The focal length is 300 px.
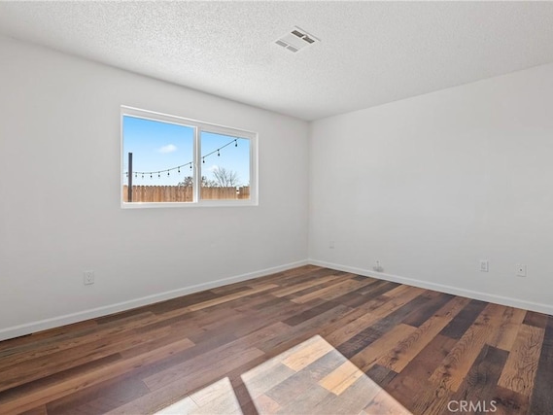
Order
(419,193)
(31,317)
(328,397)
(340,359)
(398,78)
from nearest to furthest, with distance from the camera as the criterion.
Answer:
(328,397) → (340,359) → (31,317) → (398,78) → (419,193)

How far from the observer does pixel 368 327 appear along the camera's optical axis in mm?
2599

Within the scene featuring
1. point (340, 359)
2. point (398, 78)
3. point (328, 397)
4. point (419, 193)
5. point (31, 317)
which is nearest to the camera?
point (328, 397)

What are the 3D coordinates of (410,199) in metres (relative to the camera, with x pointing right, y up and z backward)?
(1.75, 0.10, -3.84)

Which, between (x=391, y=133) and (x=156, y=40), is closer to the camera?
(x=156, y=40)

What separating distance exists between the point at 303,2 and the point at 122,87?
2.02 meters

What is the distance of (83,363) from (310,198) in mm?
3772

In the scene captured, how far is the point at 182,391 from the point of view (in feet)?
5.76

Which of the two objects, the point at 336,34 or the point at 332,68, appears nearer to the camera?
the point at 336,34

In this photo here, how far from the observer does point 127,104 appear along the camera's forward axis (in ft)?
9.99

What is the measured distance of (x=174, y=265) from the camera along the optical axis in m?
3.43

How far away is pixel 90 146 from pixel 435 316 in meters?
3.65

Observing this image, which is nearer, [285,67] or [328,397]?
[328,397]

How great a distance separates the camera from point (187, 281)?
11.6 feet

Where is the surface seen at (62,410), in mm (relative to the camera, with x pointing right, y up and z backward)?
(-1141, -1084, -1601)

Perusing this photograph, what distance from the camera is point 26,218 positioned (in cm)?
250

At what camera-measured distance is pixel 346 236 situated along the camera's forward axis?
455 cm

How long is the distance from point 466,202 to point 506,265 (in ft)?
2.52

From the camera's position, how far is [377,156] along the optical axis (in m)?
4.19

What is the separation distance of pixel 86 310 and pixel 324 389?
2303 mm

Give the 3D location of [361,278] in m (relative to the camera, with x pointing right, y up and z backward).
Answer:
(1.19, -1.00, -4.16)

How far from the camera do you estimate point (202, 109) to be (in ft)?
12.0

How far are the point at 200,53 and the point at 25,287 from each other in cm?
248
